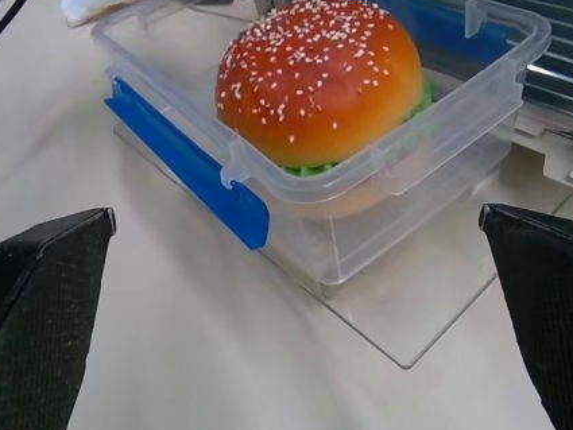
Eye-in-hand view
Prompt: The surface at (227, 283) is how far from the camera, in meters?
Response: Measured from the camera, the surface at (227, 283) is 0.266 m away.

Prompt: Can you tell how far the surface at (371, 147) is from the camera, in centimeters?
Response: In camera coordinates, the surface at (371, 147) has a depth of 18.2 cm.

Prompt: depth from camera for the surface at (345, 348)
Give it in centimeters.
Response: The depth of the surface at (345, 348) is 22.9 cm.

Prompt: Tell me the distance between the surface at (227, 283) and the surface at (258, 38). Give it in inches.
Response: The segment joining the surface at (227, 283) and the surface at (258, 38) has a length of 4.6 in.

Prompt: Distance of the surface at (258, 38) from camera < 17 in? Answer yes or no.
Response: Yes.

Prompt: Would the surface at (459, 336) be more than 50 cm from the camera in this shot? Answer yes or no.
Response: No.

